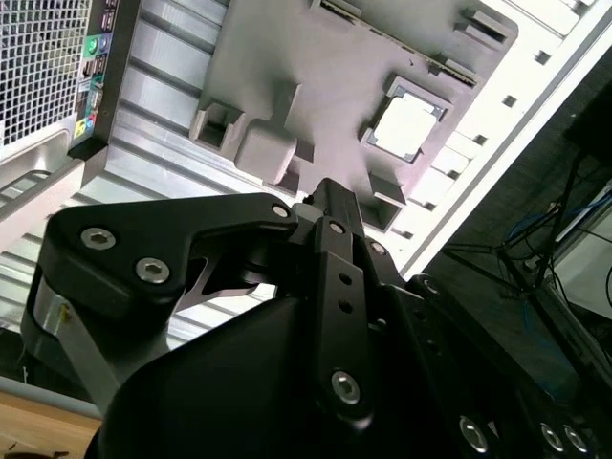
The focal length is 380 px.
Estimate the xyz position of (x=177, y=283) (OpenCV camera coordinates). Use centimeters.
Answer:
(-2.6, 1.2, 7.7)

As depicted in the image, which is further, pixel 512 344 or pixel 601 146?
pixel 512 344

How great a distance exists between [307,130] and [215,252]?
262mm

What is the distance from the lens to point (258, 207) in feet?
0.379

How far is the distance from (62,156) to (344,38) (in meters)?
0.249

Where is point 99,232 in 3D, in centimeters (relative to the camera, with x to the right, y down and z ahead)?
(-4.3, 0.1, 7.8)

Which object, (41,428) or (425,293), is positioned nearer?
(425,293)

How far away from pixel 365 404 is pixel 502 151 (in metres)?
0.354

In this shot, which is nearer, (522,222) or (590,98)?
(590,98)

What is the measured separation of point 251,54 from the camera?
0.314m

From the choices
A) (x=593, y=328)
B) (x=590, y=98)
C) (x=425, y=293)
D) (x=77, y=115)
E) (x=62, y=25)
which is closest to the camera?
(x=425, y=293)

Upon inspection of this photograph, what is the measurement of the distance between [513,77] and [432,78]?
0.071 meters

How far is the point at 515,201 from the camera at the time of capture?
1.312 meters

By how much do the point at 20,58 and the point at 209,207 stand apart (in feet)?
0.640

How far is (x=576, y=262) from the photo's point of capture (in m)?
1.257

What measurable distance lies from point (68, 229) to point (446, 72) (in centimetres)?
29.6

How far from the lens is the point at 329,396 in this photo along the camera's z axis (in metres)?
0.063

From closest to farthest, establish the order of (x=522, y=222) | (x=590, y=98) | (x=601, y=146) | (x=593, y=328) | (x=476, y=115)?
(x=476, y=115), (x=590, y=98), (x=601, y=146), (x=522, y=222), (x=593, y=328)

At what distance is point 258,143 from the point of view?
0.683 feet

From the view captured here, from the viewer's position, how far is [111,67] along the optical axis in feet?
1.021

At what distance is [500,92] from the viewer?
1.074ft

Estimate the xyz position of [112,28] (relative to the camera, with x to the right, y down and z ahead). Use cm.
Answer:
(-15.1, -15.6, 29.5)

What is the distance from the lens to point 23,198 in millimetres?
253
